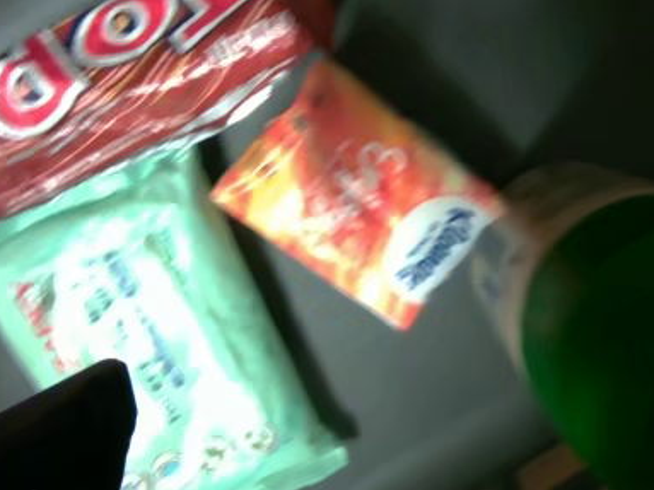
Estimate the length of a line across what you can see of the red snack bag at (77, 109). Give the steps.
Actual size: about 4.2 cm
Edges: (43, 31), (104, 168)
Apparent size = sqrt((104 - 43)^2 + (168 - 31)^2) = 150 px
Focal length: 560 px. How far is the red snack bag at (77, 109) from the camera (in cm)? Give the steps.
Depth = focal length * actual size / apparent size = 560 * 4.2 / 150 = 15.7 cm
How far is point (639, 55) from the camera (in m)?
0.181
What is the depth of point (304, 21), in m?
0.157
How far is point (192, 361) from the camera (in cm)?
17.8
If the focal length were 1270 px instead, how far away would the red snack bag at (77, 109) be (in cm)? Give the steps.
Depth = focal length * actual size / apparent size = 1270 * 4.2 / 150 = 35.6 cm
